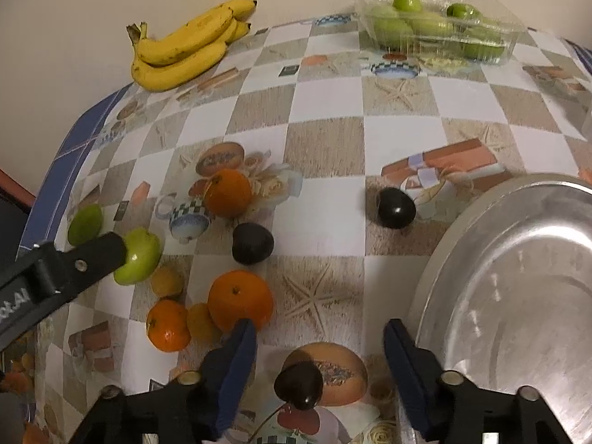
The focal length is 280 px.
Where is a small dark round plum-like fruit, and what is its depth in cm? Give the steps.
Position in the image: (395, 208)
Edge pixels: (396, 188), (396, 229)
Span in pixels = 229 − 188 = 41 px
Physical span ≈ 2.5 cm
Depth = focal length × physical span / span in pixels = 280 × 2.5 / 41 = 17.1 cm
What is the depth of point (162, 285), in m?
0.184
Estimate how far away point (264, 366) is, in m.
0.168
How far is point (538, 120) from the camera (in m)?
0.180
